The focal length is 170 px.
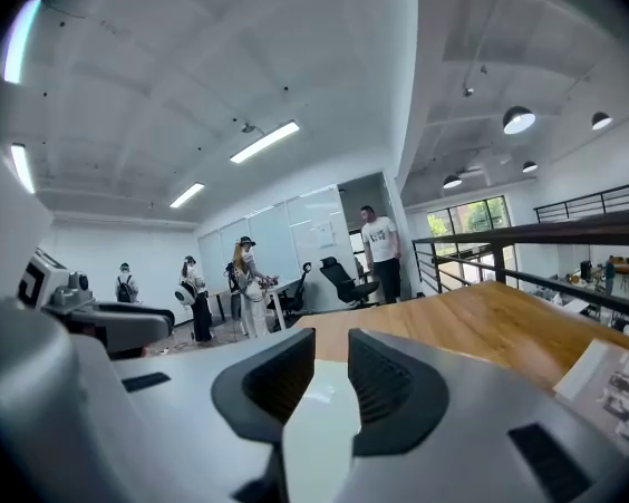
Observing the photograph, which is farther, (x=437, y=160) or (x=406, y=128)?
(x=437, y=160)

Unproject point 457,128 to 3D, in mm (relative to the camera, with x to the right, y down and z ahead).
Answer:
(3425, -2995, 2679)

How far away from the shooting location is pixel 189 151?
2752mm

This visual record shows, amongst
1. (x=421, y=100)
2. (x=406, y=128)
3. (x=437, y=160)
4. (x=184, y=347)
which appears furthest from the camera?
(x=437, y=160)

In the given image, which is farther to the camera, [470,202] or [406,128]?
[470,202]

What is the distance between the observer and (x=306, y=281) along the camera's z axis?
3.347 metres

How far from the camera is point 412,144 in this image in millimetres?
1604

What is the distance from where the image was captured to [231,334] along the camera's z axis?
2.838 meters

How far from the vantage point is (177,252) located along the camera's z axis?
160.87 inches

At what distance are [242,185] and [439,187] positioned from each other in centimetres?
583.0

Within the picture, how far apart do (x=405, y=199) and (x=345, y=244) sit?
11.059ft

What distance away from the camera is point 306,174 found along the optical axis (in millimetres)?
3206

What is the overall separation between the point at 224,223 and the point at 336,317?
421.7 centimetres

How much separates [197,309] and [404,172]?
451.7 centimetres

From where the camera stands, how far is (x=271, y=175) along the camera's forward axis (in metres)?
3.490

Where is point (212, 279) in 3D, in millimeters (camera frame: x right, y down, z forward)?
(-2839, 778, 4321)

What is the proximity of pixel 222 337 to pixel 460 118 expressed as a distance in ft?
21.437

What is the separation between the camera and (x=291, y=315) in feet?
10.452

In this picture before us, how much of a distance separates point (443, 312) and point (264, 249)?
3528 millimetres

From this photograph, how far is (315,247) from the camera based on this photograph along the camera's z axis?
127.40 inches

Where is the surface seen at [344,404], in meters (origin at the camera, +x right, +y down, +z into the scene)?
(0.050, 0.288, 0.250)

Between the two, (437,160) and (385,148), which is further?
(437,160)

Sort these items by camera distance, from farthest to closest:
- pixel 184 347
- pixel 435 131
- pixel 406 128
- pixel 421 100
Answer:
pixel 435 131
pixel 184 347
pixel 406 128
pixel 421 100
